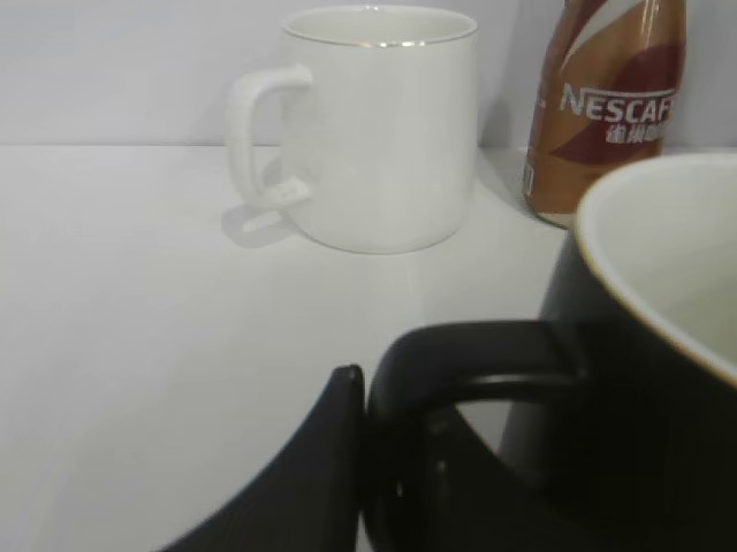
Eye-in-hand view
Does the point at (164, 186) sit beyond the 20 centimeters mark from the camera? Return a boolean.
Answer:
True
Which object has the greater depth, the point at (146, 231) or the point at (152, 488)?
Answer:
The point at (146, 231).
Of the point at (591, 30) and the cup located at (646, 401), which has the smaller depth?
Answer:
The cup located at (646, 401).
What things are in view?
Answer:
White mug, black mug, Nescafe container, gripper fingers
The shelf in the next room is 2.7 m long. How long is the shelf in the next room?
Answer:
The shelf in the next room is 2.7 m long.
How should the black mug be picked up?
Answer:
Grip its handle and keep it upright
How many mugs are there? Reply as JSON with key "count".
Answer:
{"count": 2}
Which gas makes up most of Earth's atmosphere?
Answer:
Nitrogen
